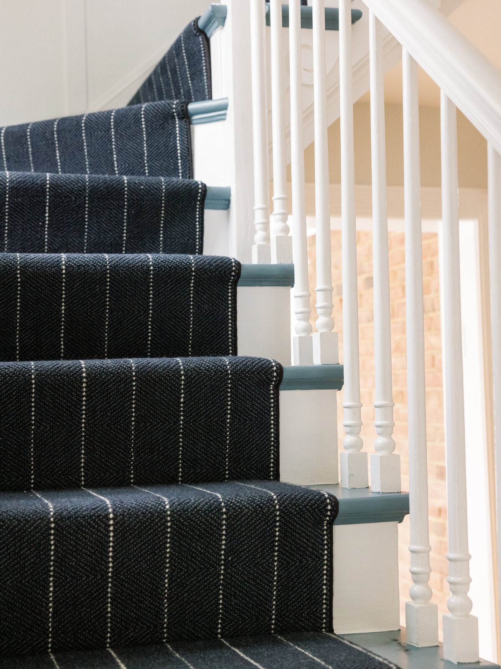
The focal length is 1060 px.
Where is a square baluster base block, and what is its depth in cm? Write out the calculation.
Position in the image: (460, 639)
Endpoints: (457, 617), (463, 662)
Size in pixels = √((463 − 457)² + (662 − 617)²) = 45 px
Real size ≈ 5.3 cm
Distance from the camera = focal length × real size ÷ size in pixels = 1060 × 5.3 ÷ 45 = 124.8 cm
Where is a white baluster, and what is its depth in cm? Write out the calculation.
Position in the image: (414, 374)
Endpoints: (406, 53), (422, 643)
Size in pixels = √((422 − 406)² + (643 − 53)²) = 590 px
Real size ≈ 73.8 cm
Distance from the camera = focal length × real size ÷ size in pixels = 1060 × 73.8 ÷ 590 = 132.6 cm
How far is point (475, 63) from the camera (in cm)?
125.3
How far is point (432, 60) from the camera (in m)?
1.290
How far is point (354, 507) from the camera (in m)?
1.401
